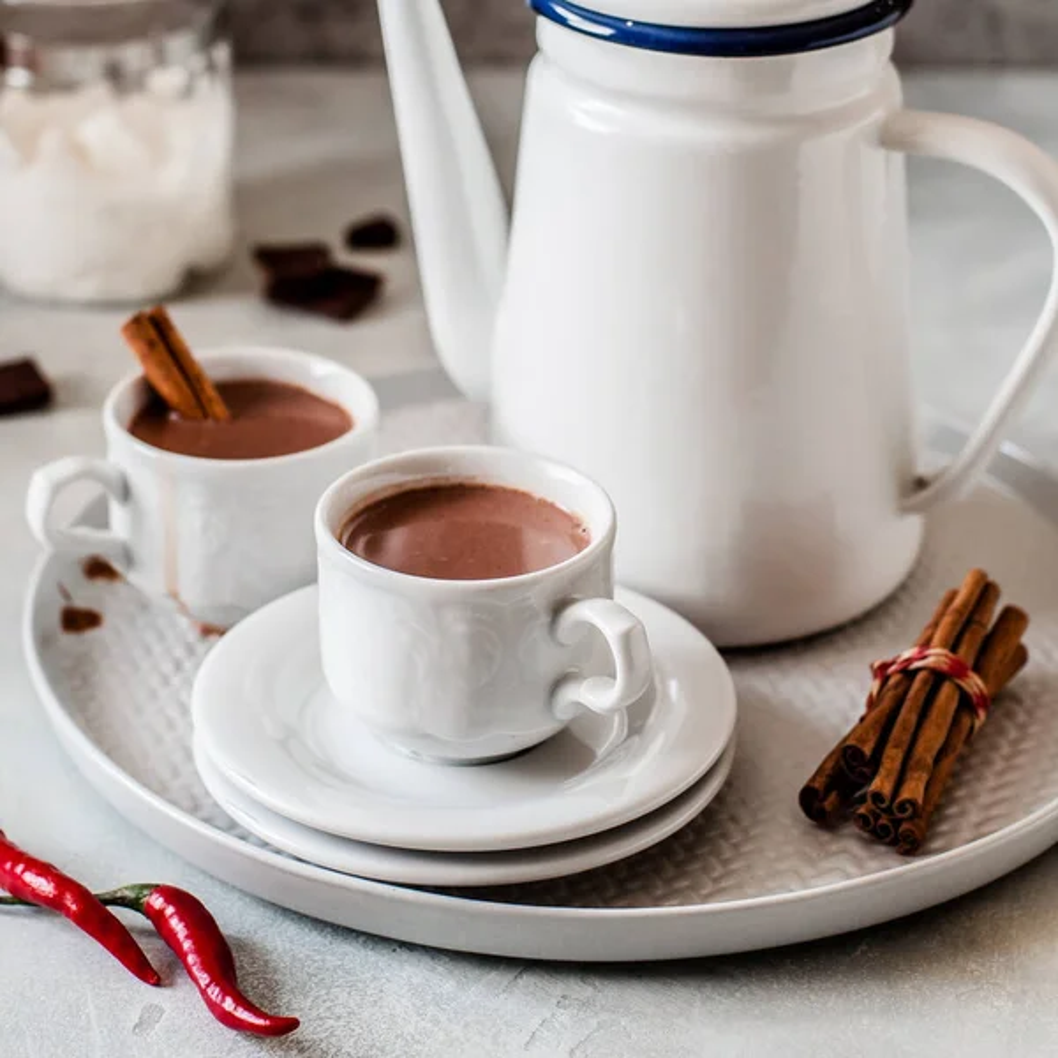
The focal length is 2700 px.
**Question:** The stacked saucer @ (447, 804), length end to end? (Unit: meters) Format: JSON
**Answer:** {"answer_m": 0.120}

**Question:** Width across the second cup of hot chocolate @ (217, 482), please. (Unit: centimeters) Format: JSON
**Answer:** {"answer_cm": 6.6}

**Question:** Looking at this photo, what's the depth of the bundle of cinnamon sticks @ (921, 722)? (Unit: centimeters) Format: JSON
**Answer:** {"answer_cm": 63.8}

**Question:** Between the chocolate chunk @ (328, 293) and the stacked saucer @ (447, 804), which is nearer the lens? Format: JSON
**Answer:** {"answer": "stacked saucer"}

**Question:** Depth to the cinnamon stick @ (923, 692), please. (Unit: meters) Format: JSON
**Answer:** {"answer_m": 0.642}

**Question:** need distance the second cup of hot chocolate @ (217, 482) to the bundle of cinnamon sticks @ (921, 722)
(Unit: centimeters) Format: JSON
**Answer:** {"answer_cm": 18.2}

